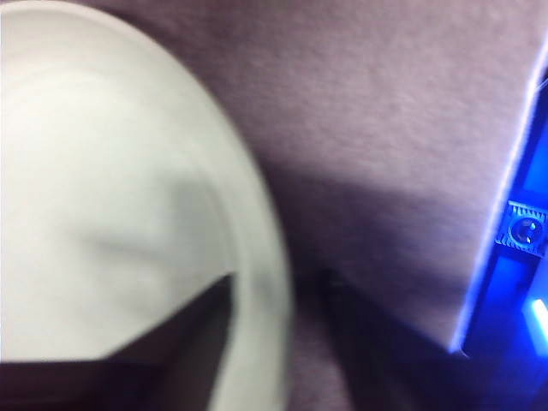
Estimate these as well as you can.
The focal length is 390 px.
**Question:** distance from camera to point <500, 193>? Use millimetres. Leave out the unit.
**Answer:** 110

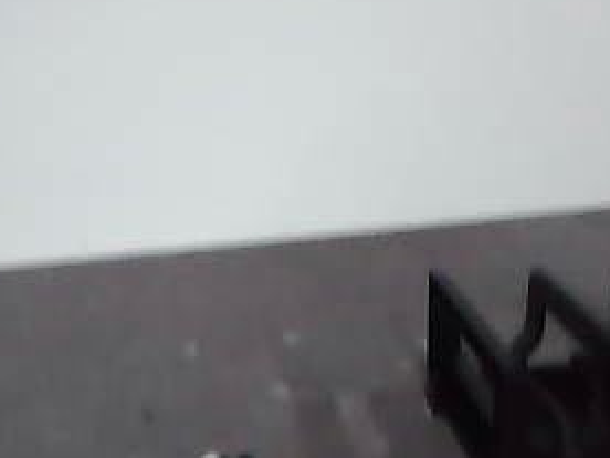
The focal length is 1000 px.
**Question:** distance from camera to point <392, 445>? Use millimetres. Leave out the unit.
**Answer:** 512

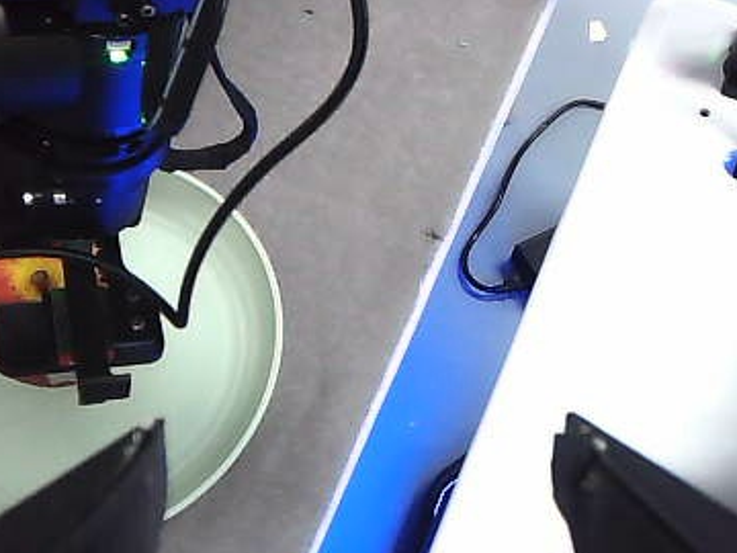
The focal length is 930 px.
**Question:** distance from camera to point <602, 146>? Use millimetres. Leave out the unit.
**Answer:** 512

